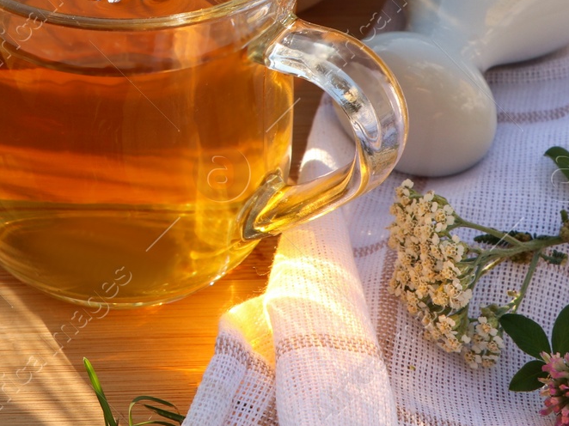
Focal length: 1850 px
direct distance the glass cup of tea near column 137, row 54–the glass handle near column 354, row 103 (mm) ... 49
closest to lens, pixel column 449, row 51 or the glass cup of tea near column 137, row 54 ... glass cup of tea near column 137, row 54
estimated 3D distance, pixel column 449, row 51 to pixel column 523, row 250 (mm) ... 62
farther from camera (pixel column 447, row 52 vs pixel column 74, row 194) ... pixel column 447, row 52
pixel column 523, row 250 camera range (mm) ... 428
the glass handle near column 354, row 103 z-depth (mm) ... 391
